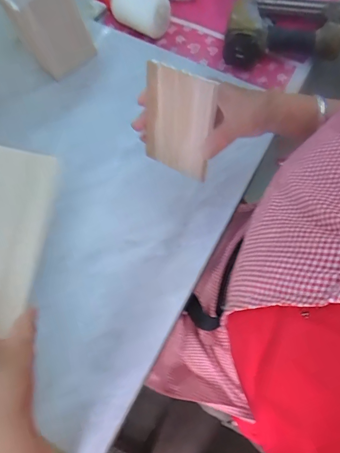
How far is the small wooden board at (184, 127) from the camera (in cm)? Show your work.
Opposite edges: (182, 70), (176, 170)
Real span ≈ 11.1 cm
Apparent span = √((182 - 176)² + (170 - 70)²) = 100 px
Focal length ≈ 330 px
Depth = focal length · real span / apparent span = 330 · 11.1 / 100 = 36.6 cm
